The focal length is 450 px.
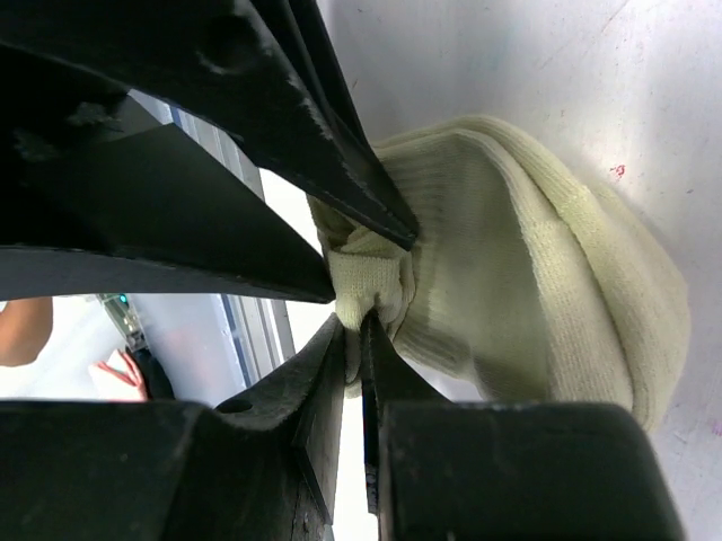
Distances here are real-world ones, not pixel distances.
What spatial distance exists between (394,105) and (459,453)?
0.369 ft

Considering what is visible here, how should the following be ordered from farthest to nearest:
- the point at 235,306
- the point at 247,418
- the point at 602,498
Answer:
1. the point at 235,306
2. the point at 247,418
3. the point at 602,498

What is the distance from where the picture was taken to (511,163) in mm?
98

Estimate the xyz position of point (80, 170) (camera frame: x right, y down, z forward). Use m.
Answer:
(-0.056, -0.019, 0.084)

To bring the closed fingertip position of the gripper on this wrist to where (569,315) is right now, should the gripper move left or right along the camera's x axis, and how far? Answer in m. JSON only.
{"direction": "right", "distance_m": 0.046}

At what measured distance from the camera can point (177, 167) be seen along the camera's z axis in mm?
108

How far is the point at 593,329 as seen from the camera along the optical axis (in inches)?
3.55

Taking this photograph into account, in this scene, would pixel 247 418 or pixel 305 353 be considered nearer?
pixel 247 418

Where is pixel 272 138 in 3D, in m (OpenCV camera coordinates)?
(-0.016, -0.022, 0.074)

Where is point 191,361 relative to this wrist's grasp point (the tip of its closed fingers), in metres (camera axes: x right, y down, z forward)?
(-0.192, 0.084, 0.338)

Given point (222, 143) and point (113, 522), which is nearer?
point (113, 522)

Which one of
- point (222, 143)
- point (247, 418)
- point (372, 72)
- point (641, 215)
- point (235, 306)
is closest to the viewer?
point (247, 418)

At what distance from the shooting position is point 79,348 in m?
1.339

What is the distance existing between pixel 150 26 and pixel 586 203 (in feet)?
0.262

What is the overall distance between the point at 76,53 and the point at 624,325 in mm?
99

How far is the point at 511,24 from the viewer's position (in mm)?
93

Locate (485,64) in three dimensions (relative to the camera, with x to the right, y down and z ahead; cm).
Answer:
(2.6, -4.7, 10.1)

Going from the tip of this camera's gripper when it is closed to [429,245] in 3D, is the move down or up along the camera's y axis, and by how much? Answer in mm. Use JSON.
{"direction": "up", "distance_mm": 25}

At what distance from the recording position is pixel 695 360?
3.50 inches

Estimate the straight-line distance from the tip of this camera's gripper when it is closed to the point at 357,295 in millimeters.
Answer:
23

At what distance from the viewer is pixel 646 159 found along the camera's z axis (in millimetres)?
83

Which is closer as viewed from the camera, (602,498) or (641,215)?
(602,498)

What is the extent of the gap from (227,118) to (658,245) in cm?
8.2

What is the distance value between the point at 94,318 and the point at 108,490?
1.616 m

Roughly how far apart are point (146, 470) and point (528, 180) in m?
0.088

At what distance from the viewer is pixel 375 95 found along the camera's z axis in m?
0.131

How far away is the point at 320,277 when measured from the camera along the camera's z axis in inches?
5.28
